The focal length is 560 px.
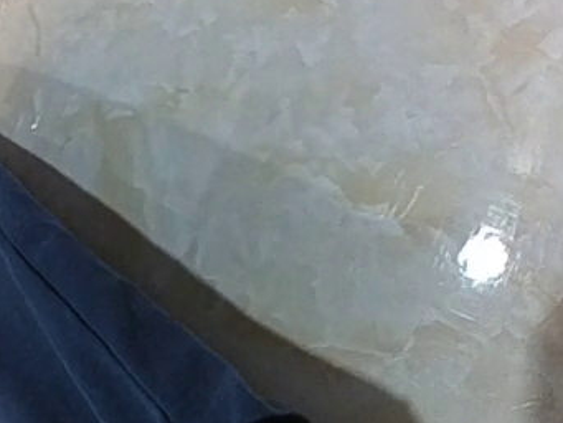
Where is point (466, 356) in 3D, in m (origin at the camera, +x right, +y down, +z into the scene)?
(0.051, 0.039, 0.146)

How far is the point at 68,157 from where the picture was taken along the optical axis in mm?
226

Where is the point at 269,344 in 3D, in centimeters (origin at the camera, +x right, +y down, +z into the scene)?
(-0.3, 4.1, 17.2)

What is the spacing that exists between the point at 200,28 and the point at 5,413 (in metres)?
0.180

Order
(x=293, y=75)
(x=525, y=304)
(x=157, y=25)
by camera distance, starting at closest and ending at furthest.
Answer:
(x=525, y=304) < (x=293, y=75) < (x=157, y=25)

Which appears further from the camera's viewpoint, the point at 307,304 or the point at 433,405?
the point at 307,304

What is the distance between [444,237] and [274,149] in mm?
62

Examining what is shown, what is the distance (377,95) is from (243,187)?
53 millimetres

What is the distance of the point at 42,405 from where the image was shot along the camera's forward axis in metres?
0.206

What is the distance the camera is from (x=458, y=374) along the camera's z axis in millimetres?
147

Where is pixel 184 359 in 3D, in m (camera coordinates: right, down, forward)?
(-0.031, 0.047, 0.174)

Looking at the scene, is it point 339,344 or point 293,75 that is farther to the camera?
point 293,75

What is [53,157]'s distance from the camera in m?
0.230

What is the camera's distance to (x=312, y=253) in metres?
0.171

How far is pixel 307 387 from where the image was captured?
6.48 inches

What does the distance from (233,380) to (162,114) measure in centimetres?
10.2

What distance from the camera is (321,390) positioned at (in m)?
0.163

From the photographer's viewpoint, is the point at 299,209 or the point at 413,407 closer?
the point at 413,407

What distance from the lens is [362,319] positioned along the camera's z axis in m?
0.161

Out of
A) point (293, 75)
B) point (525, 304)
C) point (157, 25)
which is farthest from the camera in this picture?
point (157, 25)

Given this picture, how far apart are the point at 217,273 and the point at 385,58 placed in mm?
88

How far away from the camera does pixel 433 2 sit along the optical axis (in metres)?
0.166

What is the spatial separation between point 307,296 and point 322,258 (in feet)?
0.041
